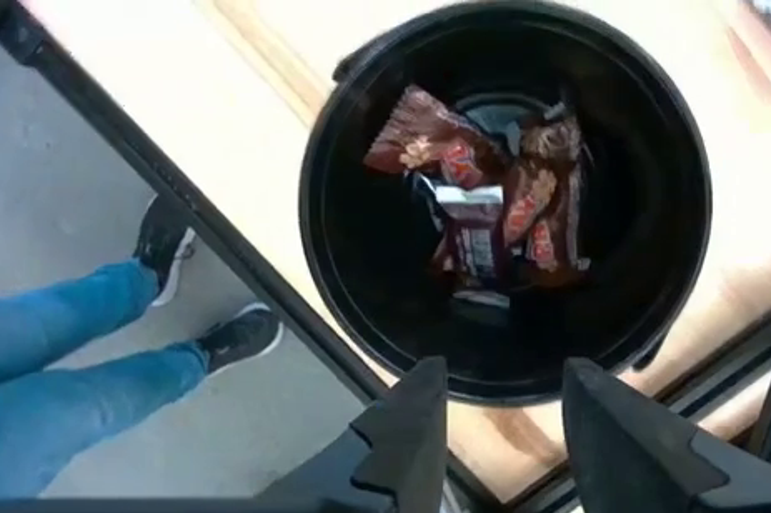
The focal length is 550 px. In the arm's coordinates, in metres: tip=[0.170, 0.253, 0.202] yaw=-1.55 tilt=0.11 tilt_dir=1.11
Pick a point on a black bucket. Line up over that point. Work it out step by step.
Black bucket: at (505, 57)
Spot straight below the gripper: (523, 229)
Error right in the picture ≈ -0.009 m
Error up in the picture ≈ 0.077 m
Picture right, in the arm's axes = (cos(yaw), sin(yaw)) = (cos(-1.55), sin(-1.55)) = (0.021, -1.000)
Picture up, in the arm's axes = (-sin(yaw), cos(yaw)) = (1.000, 0.021)
Move = error right × picture right + error up × picture up = -0.009 × (0.021, -1.000) + 0.077 × (1.000, 0.021) = (0.077, 0.011) m
Target = tip + move = (0.170, 0.253) + (0.077, 0.011) = (0.247, 0.264) m
Length of the move = √(0.077² + 0.011²) = 0.078 m
Lined up already (within 0.02 m)? 0.078 ≥ 0.02, so no
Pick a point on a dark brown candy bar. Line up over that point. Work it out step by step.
Dark brown candy bar: at (430, 142)
Spot straight below the gripper: (523, 229)
Error right in the picture ≈ -0.041 m
Error up in the picture ≈ 0.043 m
Picture right, in the arm's axes = (cos(yaw), sin(yaw)) = (cos(-1.55), sin(-1.55)) = (0.021, -1.000)
Picture up, in the arm's axes = (-sin(yaw), cos(yaw)) = (1.000, 0.021)
Move = error right × picture right + error up × picture up = -0.041 × (0.021, -1.000) + 0.043 × (1.000, 0.021) = (0.042, 0.042) m
Target = tip + move = (0.170, 0.253) + (0.042, 0.042) = (0.212, 0.295) m
Length of the move = √(0.042² + 0.042²) = 0.059 m
Lined up already (within 0.02 m)? 0.059 ≥ 0.02, so no
